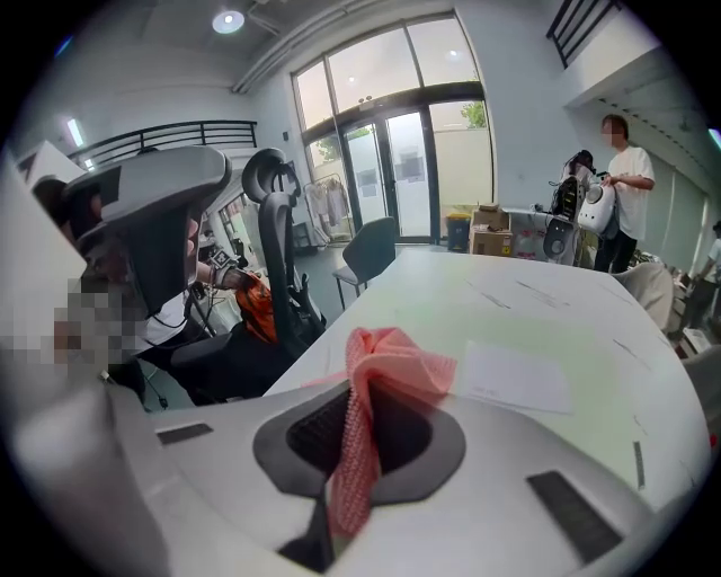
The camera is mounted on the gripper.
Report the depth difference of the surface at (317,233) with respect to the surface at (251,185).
approx. 342.5cm
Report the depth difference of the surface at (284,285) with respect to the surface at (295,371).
approx. 25.9cm
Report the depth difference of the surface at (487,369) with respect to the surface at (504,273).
approx. -17.3cm
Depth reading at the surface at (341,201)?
approx. 303.4cm
